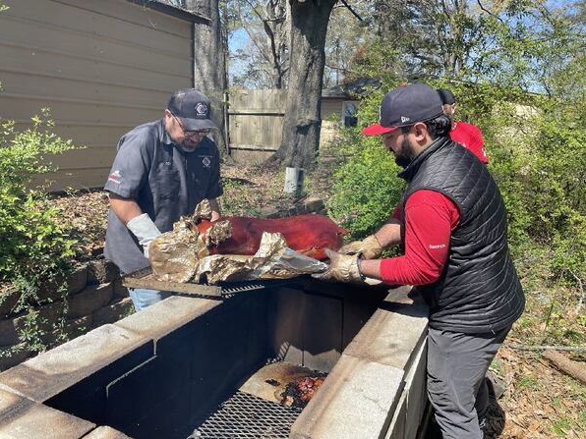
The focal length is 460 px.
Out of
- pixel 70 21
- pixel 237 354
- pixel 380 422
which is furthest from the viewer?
pixel 70 21

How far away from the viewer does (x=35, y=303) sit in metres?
3.61

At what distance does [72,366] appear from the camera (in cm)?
206

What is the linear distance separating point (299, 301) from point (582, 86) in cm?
584

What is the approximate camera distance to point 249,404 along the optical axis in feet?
10.4

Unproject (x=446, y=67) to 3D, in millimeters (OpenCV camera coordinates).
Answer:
(2756, -2729, 8203)

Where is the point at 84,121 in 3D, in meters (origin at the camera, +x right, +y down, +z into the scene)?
(-2.95, -1.39, 6.46)

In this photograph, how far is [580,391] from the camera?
425 centimetres

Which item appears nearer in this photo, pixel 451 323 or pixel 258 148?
pixel 451 323

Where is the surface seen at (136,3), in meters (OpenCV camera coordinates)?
(-2.31, -3.18, 6.74)

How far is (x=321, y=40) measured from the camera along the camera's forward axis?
9336 millimetres

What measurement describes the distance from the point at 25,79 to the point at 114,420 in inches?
197

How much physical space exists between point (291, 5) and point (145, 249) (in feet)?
25.0

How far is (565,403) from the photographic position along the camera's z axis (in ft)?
13.5

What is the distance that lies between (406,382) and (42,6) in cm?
617

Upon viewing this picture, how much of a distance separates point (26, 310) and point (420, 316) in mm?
2975

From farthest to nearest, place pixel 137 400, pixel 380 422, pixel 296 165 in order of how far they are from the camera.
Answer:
pixel 296 165 → pixel 137 400 → pixel 380 422

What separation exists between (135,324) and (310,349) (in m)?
1.51

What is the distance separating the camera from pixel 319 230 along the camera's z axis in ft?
10.2

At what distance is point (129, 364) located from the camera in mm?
2258

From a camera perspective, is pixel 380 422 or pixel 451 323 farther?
pixel 451 323

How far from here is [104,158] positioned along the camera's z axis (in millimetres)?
6836
